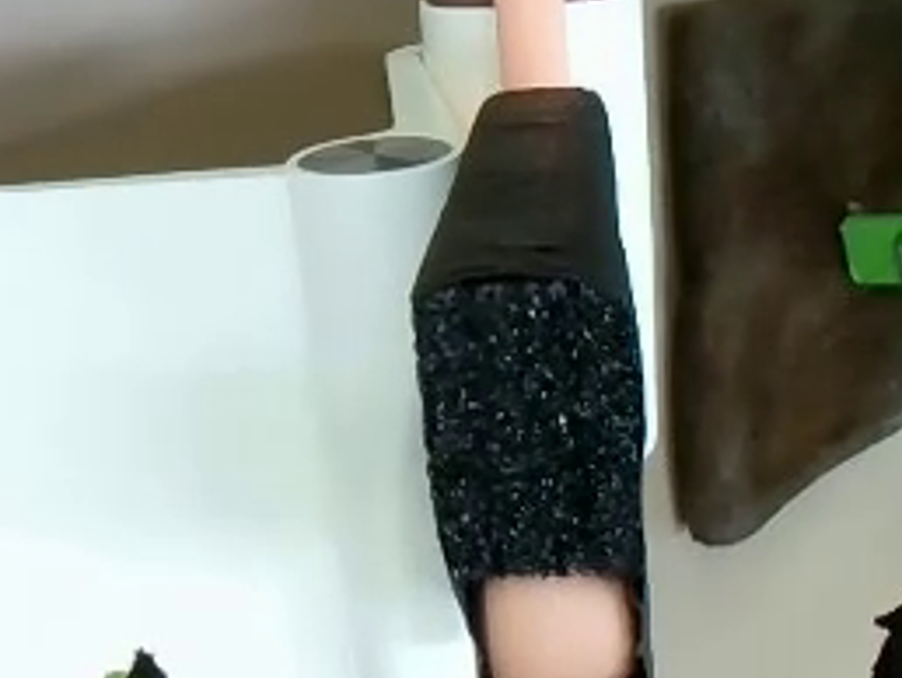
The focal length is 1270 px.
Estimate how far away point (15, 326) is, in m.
0.20
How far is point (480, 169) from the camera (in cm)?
15.1
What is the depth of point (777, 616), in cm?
43.4
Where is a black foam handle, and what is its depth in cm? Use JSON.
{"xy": [533, 459], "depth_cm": 11.9}
